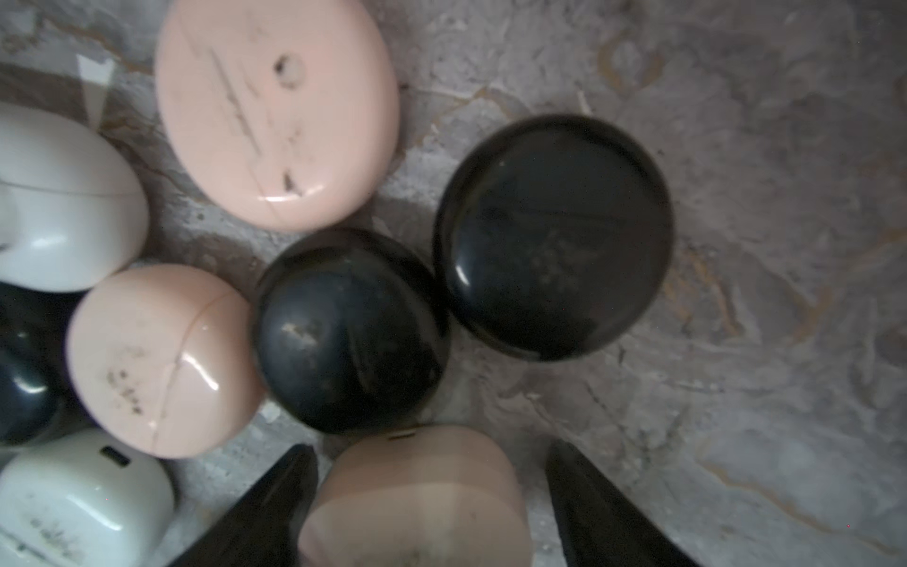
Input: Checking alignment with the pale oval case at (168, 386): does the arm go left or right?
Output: left
